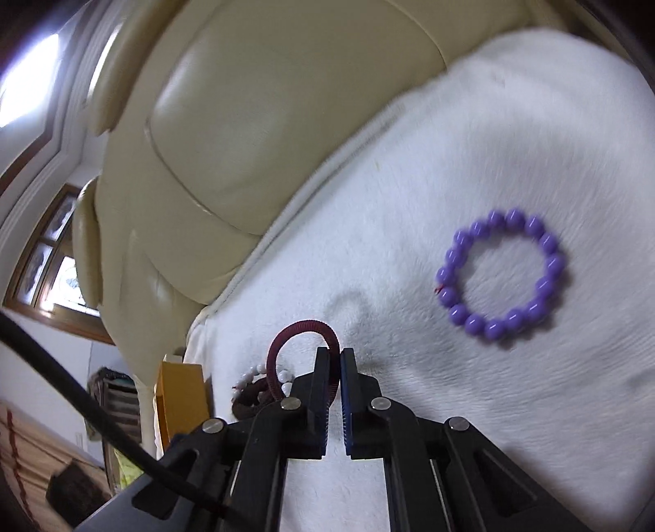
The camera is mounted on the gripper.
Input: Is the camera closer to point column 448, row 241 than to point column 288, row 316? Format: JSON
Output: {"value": true}
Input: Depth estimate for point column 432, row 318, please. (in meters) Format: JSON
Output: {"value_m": 0.102}
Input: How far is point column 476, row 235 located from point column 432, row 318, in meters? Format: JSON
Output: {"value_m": 0.040}
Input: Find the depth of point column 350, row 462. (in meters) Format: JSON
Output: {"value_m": 0.108}
